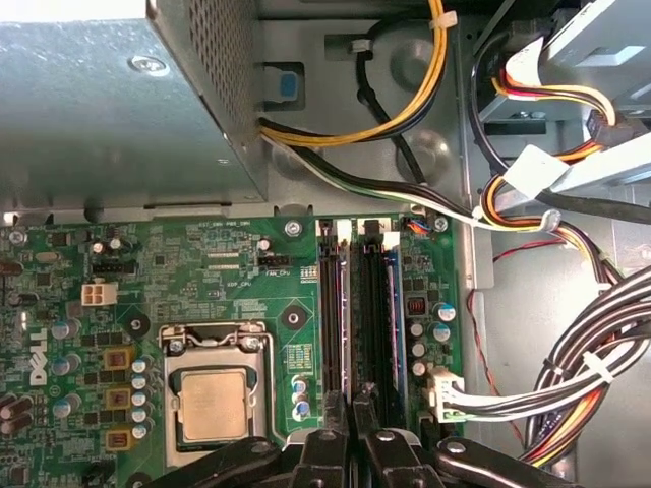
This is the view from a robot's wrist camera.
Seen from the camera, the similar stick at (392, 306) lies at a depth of 7.0 inches.
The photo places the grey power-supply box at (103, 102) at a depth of 3.3 inches.
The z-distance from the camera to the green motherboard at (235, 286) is 7.7 inches.
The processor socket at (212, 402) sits 7.3 inches from the camera.
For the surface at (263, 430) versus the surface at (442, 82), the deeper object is the surface at (442, 82).
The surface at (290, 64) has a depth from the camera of 8.5 inches.
